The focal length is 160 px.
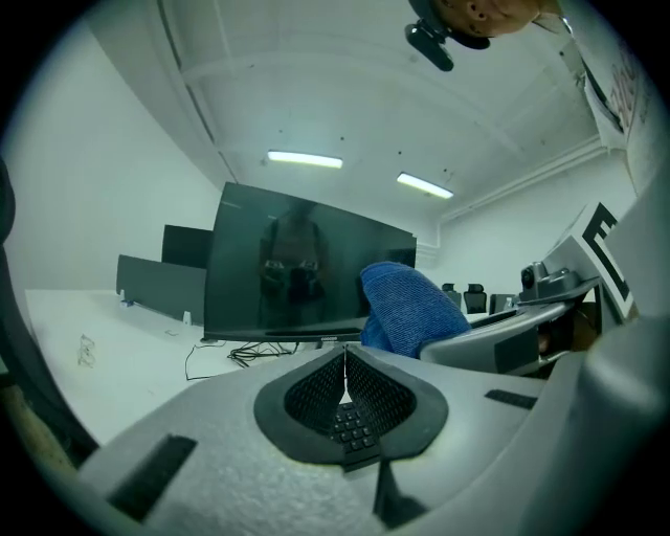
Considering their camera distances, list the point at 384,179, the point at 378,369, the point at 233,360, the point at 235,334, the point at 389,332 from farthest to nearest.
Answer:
1. the point at 384,179
2. the point at 233,360
3. the point at 235,334
4. the point at 389,332
5. the point at 378,369

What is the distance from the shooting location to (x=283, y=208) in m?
0.354

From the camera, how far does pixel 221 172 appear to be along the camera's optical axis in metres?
2.520

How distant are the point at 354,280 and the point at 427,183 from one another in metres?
2.857

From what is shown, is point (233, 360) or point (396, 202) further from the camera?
point (396, 202)

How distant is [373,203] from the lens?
11.771 feet

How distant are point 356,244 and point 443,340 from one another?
371 millimetres

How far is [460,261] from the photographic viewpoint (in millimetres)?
3052

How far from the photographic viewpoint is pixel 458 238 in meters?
3.134

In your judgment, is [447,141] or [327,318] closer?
[327,318]

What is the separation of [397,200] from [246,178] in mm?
3783

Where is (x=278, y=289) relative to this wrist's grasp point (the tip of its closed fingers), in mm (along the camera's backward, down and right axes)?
(-242, -3, -149)

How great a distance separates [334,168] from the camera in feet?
9.691

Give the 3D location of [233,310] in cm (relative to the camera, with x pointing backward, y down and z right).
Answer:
(-30.8, 9.5, -23.5)

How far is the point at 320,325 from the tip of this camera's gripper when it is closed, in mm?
306

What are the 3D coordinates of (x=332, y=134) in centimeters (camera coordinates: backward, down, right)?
(-221.1, -225.6, -12.6)

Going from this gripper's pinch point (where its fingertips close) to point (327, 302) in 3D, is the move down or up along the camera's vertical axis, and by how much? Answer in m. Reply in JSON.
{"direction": "down", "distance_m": 0.035}

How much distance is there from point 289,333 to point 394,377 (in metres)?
0.348

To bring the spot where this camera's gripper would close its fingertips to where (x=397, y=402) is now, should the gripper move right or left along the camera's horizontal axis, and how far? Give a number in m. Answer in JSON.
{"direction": "right", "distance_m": 0.018}

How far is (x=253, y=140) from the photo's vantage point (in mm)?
2282

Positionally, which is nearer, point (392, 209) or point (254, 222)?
point (254, 222)

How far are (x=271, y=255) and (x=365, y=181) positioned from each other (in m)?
3.521

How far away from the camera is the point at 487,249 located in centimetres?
243.8

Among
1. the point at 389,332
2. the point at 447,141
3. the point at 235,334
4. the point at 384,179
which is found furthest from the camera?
the point at 384,179

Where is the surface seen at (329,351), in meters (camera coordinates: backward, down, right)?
(-0.098, 0.056, -0.007)

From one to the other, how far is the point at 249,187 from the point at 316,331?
0.390 metres

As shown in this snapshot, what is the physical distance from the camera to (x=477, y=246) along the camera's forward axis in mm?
2650
